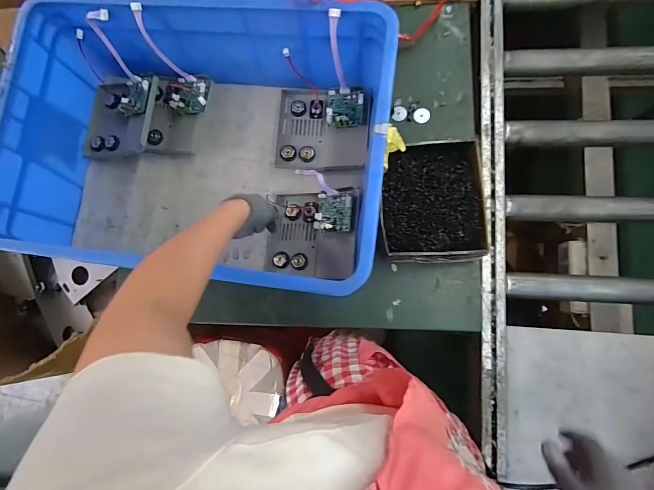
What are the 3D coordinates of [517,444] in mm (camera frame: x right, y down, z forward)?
(321, 339, 595)

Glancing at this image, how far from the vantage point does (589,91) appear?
3.005ft

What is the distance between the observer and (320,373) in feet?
1.524

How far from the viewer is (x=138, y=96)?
0.654 meters

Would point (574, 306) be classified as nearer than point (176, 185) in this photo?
No

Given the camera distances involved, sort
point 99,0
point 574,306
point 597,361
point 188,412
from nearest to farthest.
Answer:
point 188,412 < point 99,0 < point 597,361 < point 574,306

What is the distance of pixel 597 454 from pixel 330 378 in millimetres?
309

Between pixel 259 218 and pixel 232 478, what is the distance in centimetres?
43.8

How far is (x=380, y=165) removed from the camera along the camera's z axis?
0.487 metres

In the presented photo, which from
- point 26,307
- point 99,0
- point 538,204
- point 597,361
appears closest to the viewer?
point 99,0

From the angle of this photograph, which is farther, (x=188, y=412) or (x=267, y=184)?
(x=267, y=184)

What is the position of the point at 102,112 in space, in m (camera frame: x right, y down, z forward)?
(-0.460, -0.269, 0.700)

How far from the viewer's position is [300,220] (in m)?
0.644

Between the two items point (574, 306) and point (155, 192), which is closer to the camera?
point (155, 192)

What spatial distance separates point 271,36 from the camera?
1.893 ft

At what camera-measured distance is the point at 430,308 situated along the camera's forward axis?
0.645m

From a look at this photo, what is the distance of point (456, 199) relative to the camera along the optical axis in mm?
614

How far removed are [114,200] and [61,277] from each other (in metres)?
0.474

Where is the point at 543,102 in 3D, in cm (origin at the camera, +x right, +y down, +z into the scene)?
(56.1, -37.0, 95.7)

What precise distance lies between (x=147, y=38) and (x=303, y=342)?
0.686m

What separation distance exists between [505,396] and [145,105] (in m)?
0.840

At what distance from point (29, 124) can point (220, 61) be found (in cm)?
34.4

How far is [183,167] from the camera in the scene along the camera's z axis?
0.692m
